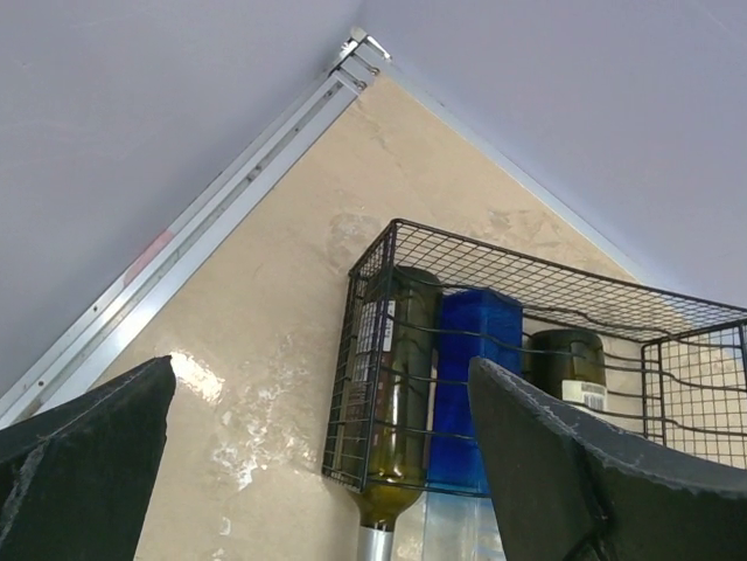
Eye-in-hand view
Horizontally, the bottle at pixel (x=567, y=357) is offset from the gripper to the right.
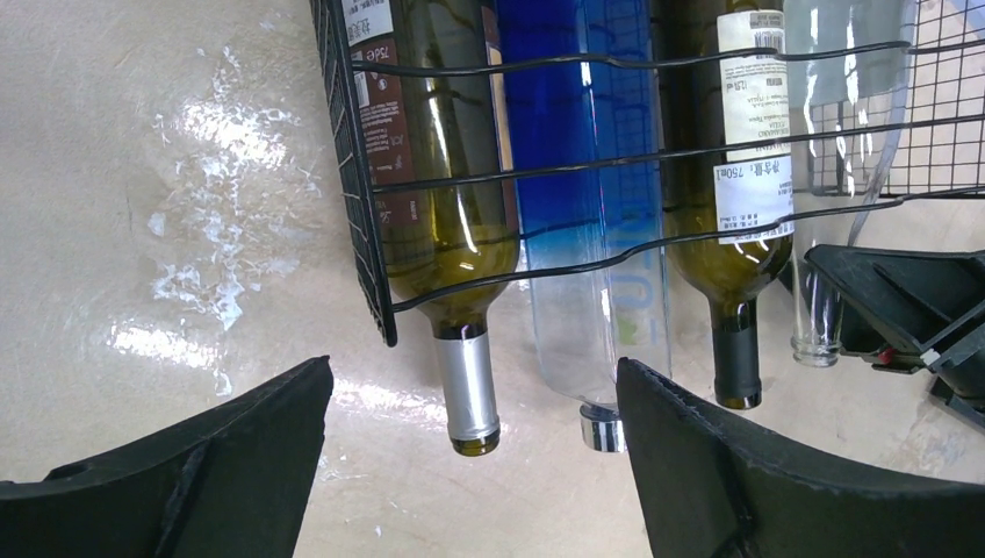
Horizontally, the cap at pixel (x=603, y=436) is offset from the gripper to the right.
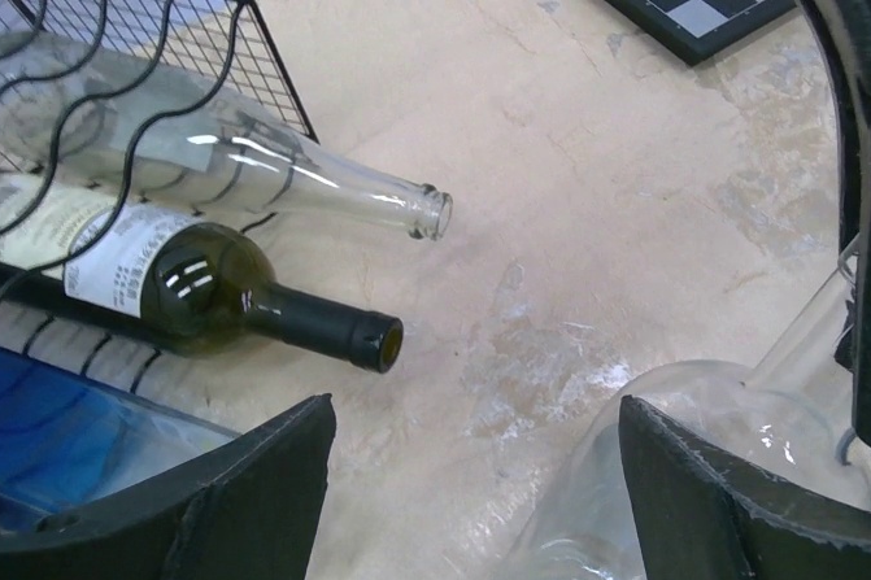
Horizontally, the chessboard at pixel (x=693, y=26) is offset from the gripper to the right.
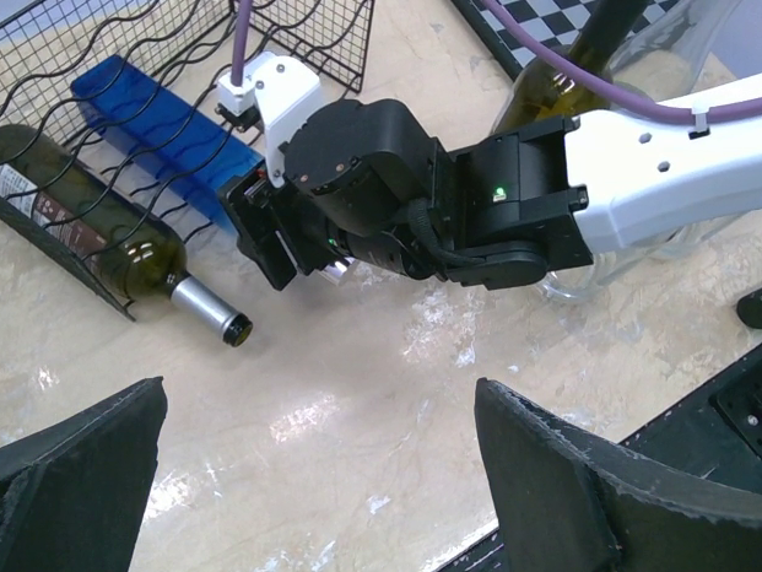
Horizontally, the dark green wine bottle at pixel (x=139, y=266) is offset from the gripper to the left.
